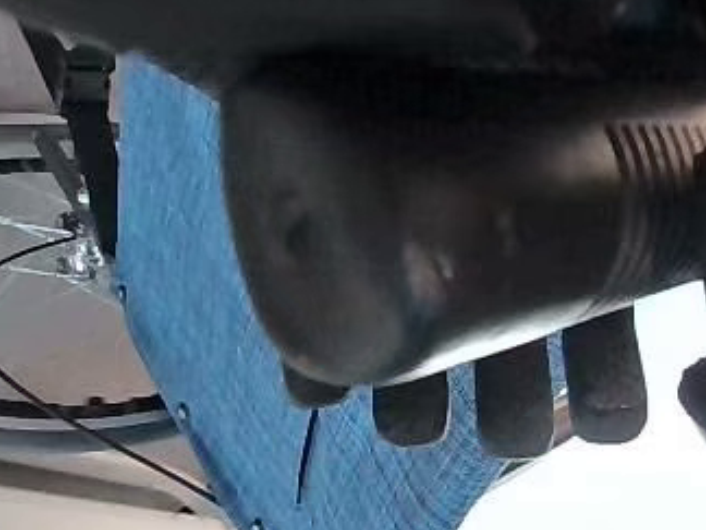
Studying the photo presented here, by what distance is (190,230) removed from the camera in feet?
1.004

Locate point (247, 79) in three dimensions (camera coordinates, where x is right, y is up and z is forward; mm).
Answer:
(-11, 21, 81)

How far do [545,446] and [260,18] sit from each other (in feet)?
0.317

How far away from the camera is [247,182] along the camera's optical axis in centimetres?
8.7

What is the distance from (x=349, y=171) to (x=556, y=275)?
0.026 meters

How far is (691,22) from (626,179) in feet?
0.058

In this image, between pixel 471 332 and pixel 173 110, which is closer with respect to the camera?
pixel 471 332

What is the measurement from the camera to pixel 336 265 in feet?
0.257

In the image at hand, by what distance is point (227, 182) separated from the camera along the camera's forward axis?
0.092m

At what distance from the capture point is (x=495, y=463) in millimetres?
156

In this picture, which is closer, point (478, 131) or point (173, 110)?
point (478, 131)

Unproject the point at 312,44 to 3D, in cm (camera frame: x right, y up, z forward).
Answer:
(-0.4, 2.2, 7.3)

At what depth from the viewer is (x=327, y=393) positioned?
0.132 m

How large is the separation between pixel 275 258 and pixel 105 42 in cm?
2.8

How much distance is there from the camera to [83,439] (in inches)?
25.89

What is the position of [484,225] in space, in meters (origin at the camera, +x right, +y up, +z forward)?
(0.014, 0.004, 0.070)

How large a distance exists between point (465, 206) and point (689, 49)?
0.028 m

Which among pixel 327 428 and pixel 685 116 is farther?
pixel 327 428

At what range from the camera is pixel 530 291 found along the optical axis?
74mm

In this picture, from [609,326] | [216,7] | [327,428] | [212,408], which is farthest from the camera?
[212,408]

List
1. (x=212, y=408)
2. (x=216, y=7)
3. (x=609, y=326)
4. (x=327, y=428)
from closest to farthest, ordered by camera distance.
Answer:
(x=216, y=7)
(x=609, y=326)
(x=327, y=428)
(x=212, y=408)

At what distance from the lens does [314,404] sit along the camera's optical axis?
13.7 cm

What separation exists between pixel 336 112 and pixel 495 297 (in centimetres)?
2.7
